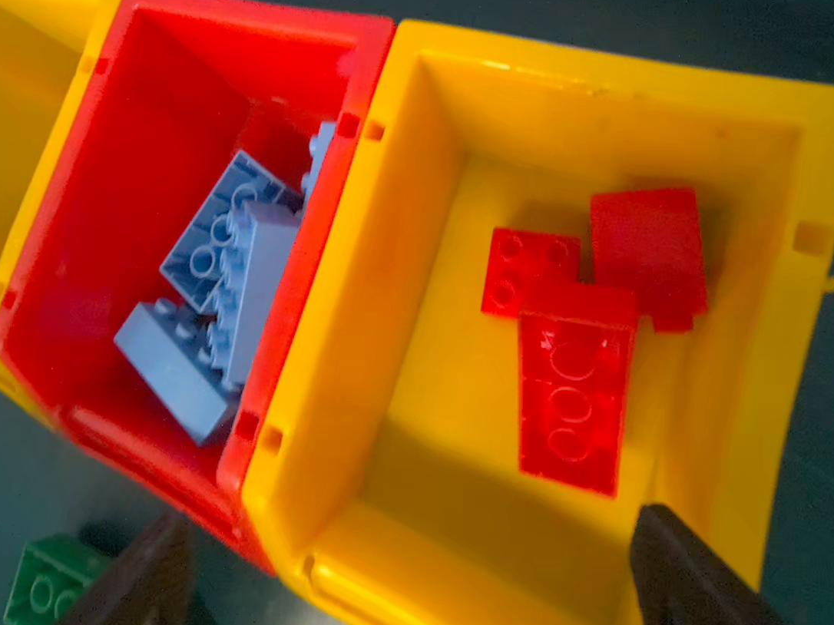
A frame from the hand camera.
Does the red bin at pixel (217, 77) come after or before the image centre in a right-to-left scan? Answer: after
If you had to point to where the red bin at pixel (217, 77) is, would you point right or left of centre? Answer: left
